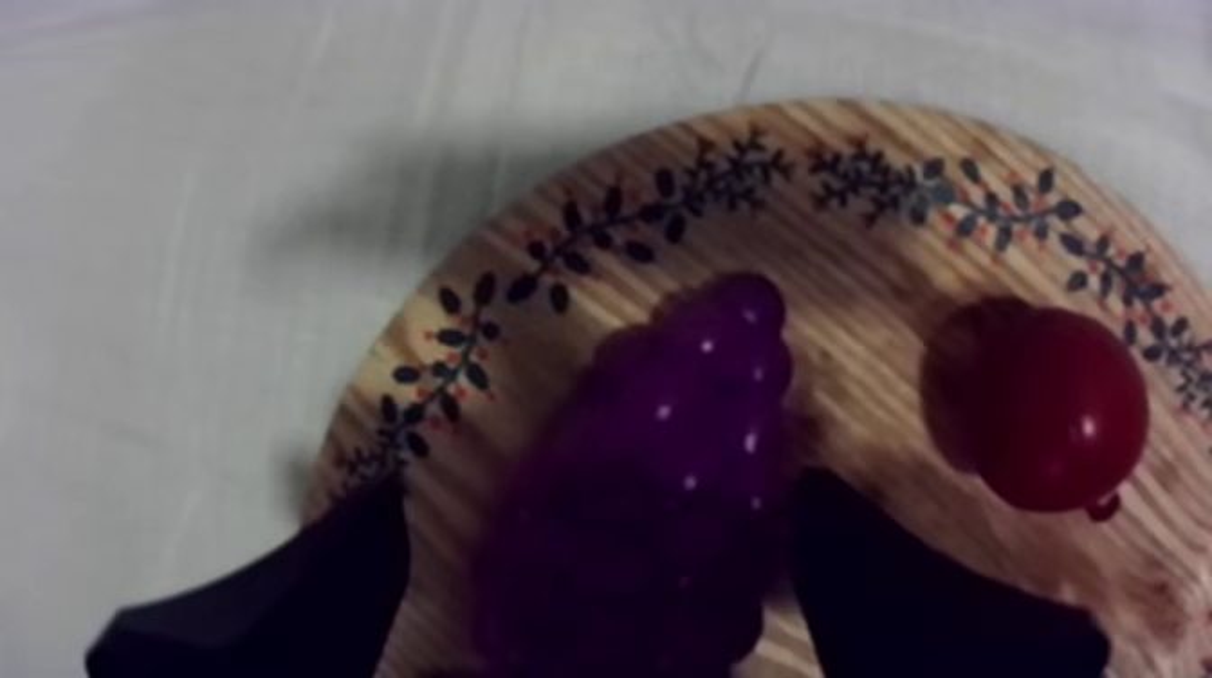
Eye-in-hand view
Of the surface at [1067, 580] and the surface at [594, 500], the surface at [594, 500] is higher.
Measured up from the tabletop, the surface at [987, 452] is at 1.3 in.
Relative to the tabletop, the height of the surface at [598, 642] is 2.0 in.
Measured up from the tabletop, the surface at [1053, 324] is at 1.6 in.
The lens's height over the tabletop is 7.1 in.
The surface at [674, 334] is 1.3 in above the tabletop.
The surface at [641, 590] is 2.0 in above the tabletop.
